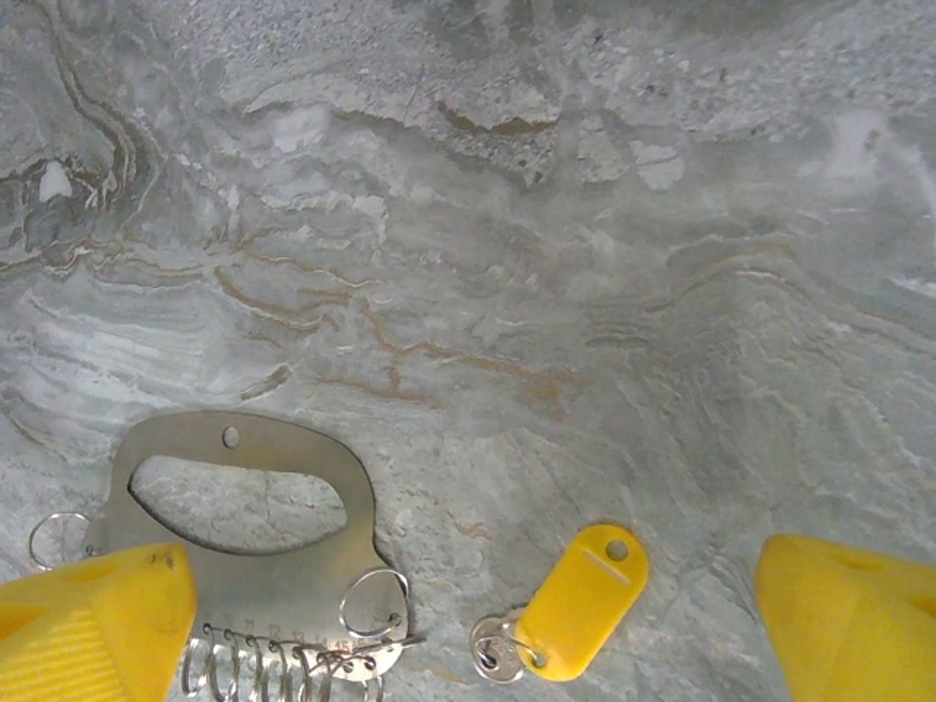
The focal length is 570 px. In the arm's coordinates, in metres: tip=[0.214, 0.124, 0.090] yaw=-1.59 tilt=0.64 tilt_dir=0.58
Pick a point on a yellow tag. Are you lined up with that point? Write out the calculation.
Yellow tag: pixel (600, 576)
Spot straight below the gripper: (578, 492)
Error right in the picture ≈ 0.006 m
Error up in the picture ≈ -0.023 m
Picture right, in the arm's axes = (cos(yaw), sin(yaw)) = (cos(-1.59), sin(-1.59)) = (-0.019, -1.000)
Picture up, in the arm's axes = (-sin(yaw), cos(yaw)) = (1.000, -0.019)
Move = error right × picture right + error up × picture up = 0.006 × (-0.019, -1.000) + (-0.023) × (1.000, -0.019) = (-0.023, -0.006) m
Target = tip + move = (0.214, 0.124) + (-0.023, -0.006) = (0.191, 0.118) m
Length of the move = √((-0.023)² + (-0.006)²) = 0.024 m
Lined up (within 0.02 m)? 0.024 ≥ 0.02, so no
